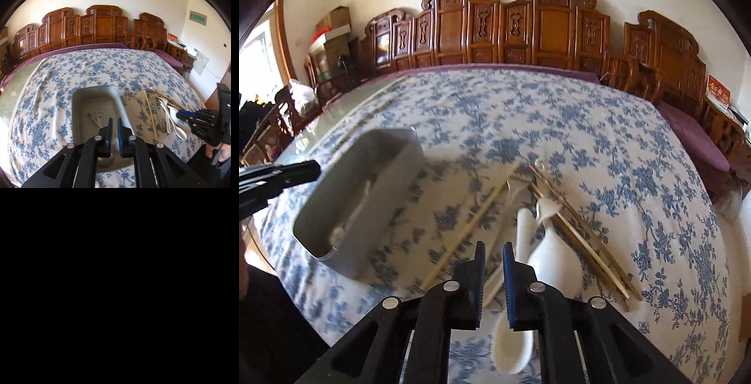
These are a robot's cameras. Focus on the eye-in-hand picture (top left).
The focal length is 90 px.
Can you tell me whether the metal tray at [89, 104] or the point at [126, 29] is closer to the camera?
the metal tray at [89, 104]
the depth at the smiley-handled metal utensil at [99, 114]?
9.6 in
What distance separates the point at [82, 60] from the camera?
17.8 in
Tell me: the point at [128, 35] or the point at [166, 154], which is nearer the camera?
the point at [166, 154]
